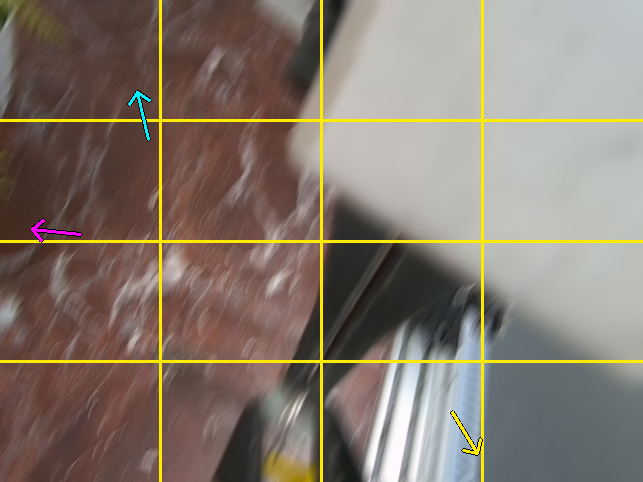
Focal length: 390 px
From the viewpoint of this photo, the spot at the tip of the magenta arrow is 331 millimeters away.
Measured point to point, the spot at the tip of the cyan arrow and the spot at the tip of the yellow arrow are 553 millimeters apart.
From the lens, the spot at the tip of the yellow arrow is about 466 millimeters away.
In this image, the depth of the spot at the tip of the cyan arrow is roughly 440 millimeters.
